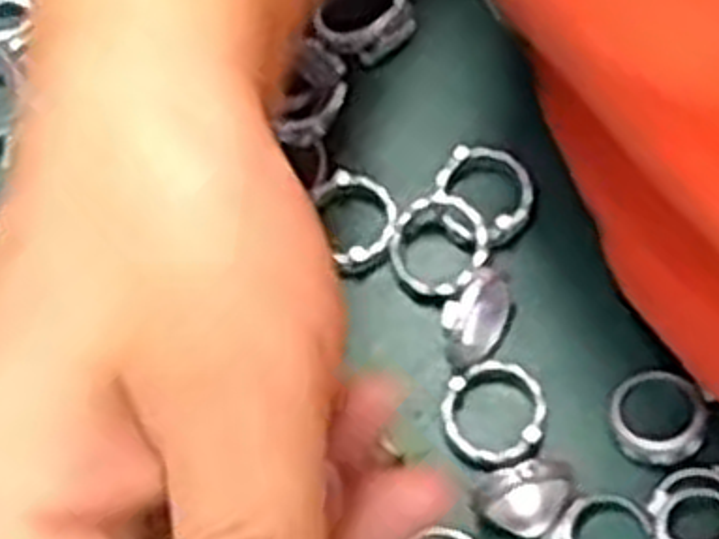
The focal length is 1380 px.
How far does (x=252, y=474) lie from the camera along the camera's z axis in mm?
198

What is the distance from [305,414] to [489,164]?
5.63 inches

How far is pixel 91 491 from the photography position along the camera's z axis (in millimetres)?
201

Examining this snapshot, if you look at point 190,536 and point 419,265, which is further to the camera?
point 419,265

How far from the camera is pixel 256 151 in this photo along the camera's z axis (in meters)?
0.215

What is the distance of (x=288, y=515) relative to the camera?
0.198m

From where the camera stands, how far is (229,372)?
200 mm

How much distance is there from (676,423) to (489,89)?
101mm

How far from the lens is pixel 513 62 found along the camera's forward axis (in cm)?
35.1

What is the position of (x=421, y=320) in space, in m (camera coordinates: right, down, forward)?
(0.015, 0.012, 0.321)

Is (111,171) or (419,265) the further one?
(419,265)

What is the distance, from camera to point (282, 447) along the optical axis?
20.0 cm

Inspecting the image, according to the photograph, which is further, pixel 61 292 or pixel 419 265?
pixel 419 265

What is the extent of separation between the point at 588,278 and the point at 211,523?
0.153 m

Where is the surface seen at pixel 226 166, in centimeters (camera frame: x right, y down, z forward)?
(-2.0, -1.5, 21.1)

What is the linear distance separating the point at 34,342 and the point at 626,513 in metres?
0.151

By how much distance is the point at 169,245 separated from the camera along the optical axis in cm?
20.3

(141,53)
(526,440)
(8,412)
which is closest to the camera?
(8,412)

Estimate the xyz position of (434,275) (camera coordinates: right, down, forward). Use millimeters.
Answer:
(18, 1, 329)

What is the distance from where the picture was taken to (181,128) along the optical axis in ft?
0.701

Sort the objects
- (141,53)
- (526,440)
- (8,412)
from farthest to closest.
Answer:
(526,440)
(141,53)
(8,412)

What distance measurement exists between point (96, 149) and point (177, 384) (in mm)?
39
